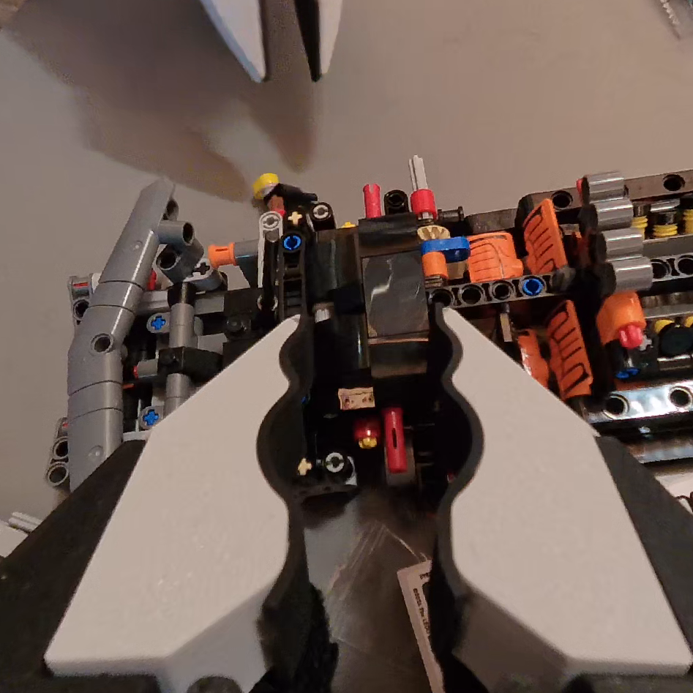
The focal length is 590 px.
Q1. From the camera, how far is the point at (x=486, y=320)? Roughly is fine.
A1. The camera is 16 cm from the point at (x=486, y=320).

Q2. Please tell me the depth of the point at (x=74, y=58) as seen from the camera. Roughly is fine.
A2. Its depth is about 29 cm.

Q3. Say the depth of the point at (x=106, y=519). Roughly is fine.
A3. Estimated at 8 cm.

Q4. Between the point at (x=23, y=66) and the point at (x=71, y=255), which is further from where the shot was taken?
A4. The point at (x=23, y=66), I'd say.

